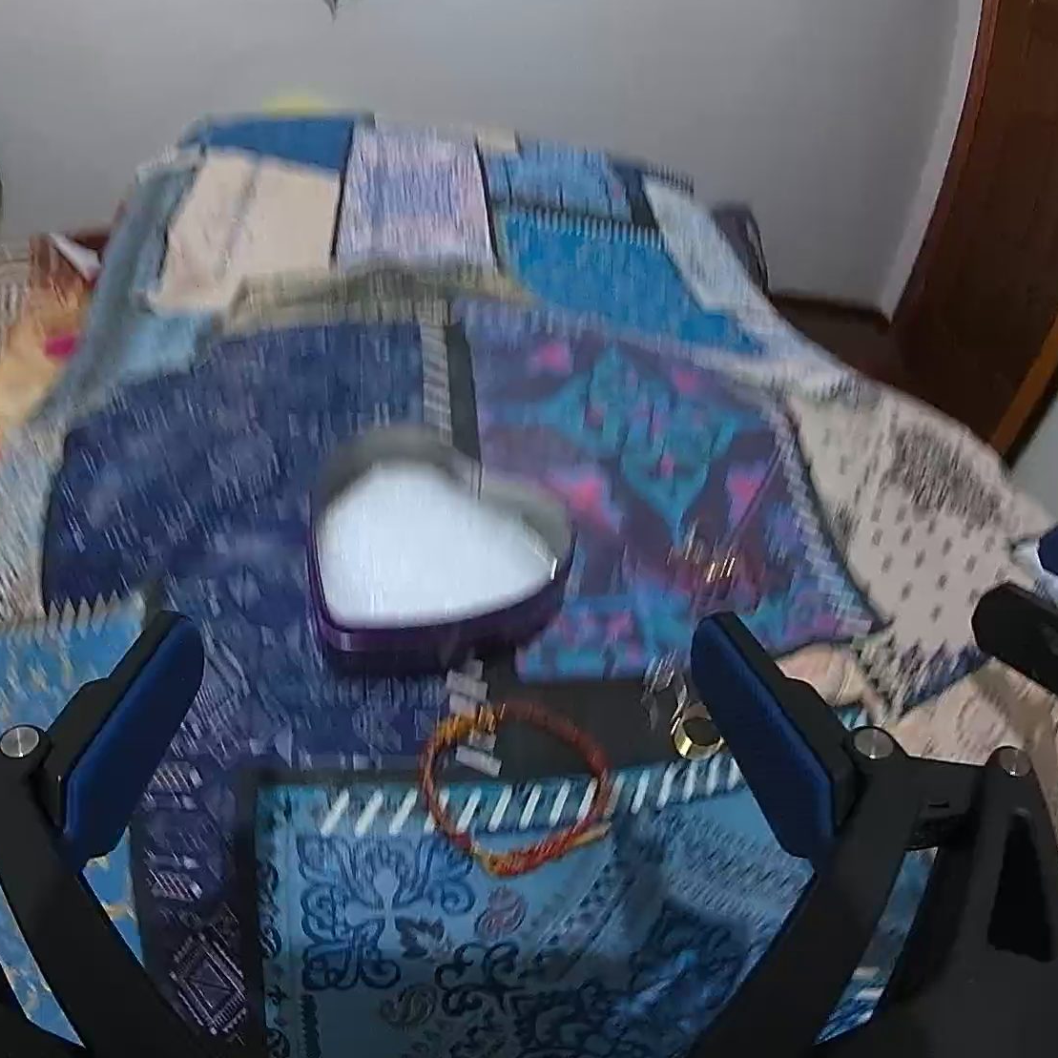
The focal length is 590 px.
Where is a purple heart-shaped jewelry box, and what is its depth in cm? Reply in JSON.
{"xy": [443, 644], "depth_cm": 19.1}
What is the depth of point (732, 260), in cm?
69.7
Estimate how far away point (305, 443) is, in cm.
27.1
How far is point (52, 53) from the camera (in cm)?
95.6
